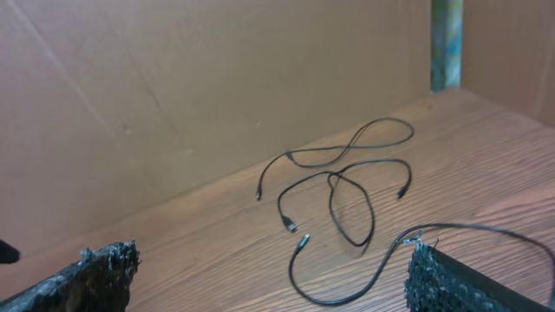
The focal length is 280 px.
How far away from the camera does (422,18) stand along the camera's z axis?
657 millimetres

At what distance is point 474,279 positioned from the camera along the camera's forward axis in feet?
0.23

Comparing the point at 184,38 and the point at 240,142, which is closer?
the point at 184,38

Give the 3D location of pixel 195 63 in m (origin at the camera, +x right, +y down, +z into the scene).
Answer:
(-0.176, -0.201, 0.621)

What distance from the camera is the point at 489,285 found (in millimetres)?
66

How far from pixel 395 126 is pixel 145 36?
0.61 metres

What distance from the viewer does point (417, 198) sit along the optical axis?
517 mm

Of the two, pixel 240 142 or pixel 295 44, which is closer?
pixel 295 44

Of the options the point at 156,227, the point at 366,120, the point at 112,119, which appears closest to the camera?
the point at 112,119

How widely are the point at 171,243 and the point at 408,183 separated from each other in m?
0.53

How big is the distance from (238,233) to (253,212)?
0.194 feet

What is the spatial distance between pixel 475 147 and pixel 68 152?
2.983 feet

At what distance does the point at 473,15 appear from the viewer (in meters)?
0.63

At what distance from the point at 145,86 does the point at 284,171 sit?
380 mm

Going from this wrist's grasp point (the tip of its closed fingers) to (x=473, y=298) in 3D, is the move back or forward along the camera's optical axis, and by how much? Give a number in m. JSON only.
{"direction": "back", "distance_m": 0.028}

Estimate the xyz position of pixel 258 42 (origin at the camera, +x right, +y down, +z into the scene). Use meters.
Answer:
(-0.036, -0.249, 0.620)

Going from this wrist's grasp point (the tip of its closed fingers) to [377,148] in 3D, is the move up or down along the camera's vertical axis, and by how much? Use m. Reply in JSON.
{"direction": "up", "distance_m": 0.049}

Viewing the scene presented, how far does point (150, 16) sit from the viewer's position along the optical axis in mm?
560

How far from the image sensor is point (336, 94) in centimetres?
71.9

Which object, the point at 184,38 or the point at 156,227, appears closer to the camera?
the point at 184,38

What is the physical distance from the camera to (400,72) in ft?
2.35

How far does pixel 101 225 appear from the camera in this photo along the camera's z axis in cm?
79.5

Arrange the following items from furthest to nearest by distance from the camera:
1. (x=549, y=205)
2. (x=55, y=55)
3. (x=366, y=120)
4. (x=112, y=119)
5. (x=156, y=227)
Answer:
(x=366, y=120) → (x=156, y=227) → (x=112, y=119) → (x=55, y=55) → (x=549, y=205)

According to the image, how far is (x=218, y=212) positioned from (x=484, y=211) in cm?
52.7

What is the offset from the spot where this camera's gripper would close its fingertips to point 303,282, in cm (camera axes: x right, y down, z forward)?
(4.8, 17.7, 36.8)

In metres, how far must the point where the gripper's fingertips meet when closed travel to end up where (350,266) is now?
0.41

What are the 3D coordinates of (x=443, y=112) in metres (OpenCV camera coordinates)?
(0.414, -0.104, 0.687)
